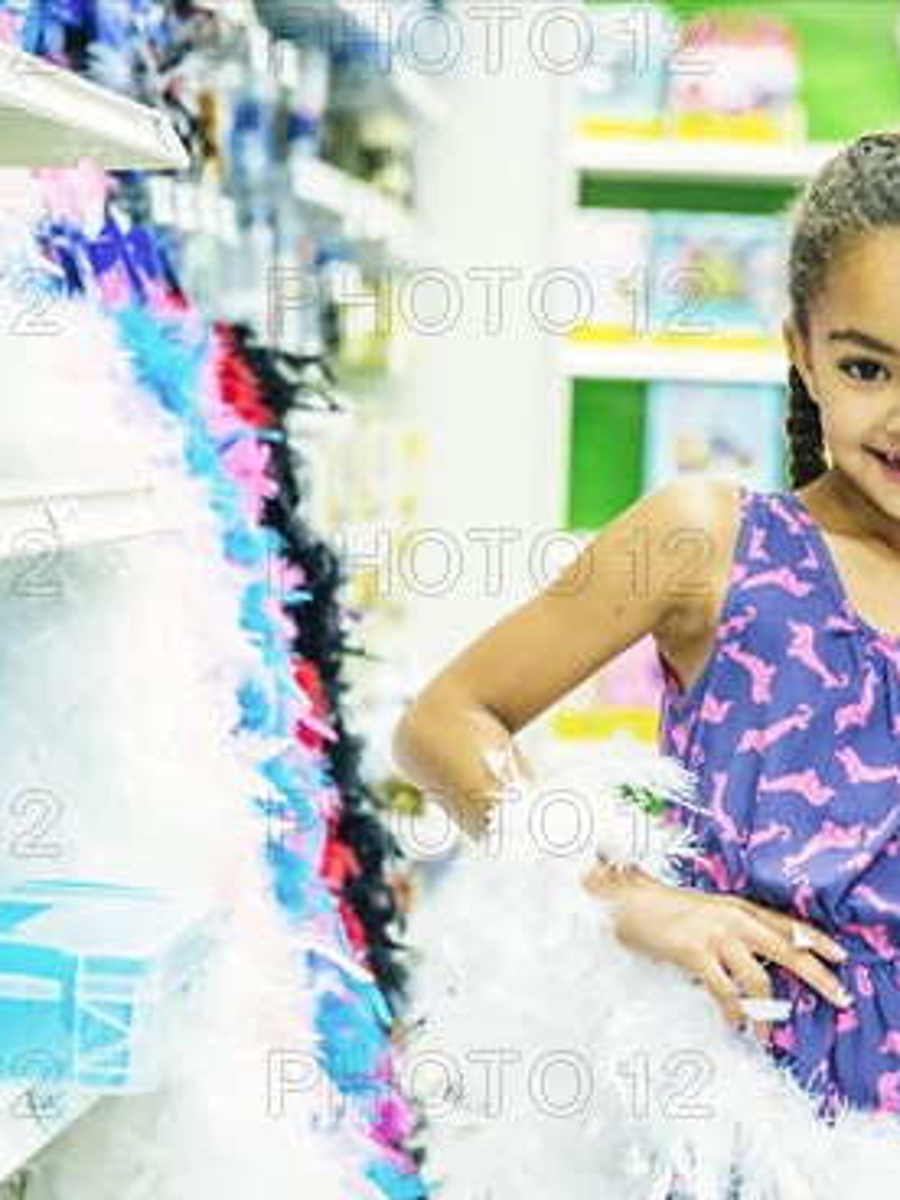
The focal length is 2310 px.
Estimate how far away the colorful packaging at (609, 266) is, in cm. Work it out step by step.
Edge pixels: (612, 210), (605, 334)
True span ≈ 27.9 cm
Span in pixels = √((612 − 605)² + (334 − 210)²) = 124 px
Depth = focal length × true span ÷ span in pixels = 2310 × 27.9 ÷ 124 = 519.8 cm
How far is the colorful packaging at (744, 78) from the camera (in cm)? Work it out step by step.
Edge pixels: (667, 78), (800, 78)
True span ≈ 30.0 cm
Span in pixels = 800 − 667 = 133 px
Depth = focal length × true span ÷ span in pixels = 2310 × 30.0 ÷ 133 = 521.1 cm
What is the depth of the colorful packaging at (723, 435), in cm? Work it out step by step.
Edge pixels: (645, 437), (783, 437)
True span ≈ 31.9 cm
Span in pixels = 783 − 645 = 138 px
Depth = focal length × true span ÷ span in pixels = 2310 × 31.9 ÷ 138 = 534.0 cm
